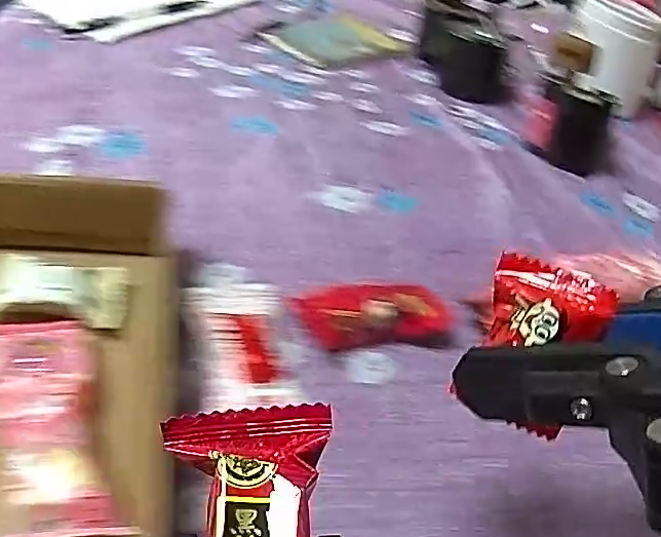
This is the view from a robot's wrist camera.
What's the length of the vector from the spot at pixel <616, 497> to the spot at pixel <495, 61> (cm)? ~35.8 centimeters
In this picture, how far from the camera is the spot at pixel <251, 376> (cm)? It's 22.4 centimeters away.
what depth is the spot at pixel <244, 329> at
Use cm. That's 24.0 centimeters.
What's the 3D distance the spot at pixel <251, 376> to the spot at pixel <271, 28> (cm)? 41.1 centimeters or so.
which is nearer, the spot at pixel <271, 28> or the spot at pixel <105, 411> I'd say the spot at pixel <105, 411>.
